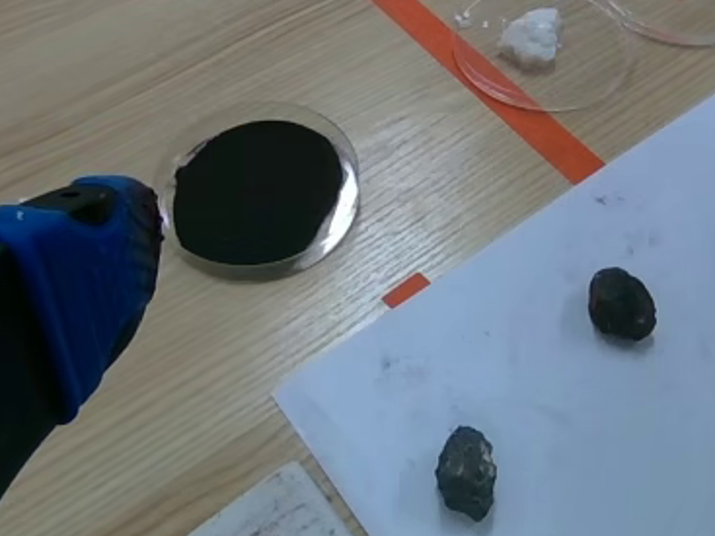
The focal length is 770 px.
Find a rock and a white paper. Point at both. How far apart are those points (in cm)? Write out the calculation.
Rock: at (466, 470), depth ≈ 25.1 cm
White paper: at (704, 513), depth ≈ 26.1 cm
Gap in the image plane ≈ 8.5 cm
Depth gap = 26.1 − 25.1 = 1.0 cm
Distance = √(gap in the image plane² + depth gap²) = √(8.5² + 1.0²) = 8.6 cm
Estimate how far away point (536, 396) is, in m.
0.286
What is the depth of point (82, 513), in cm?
26.1
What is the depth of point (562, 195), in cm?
33.8
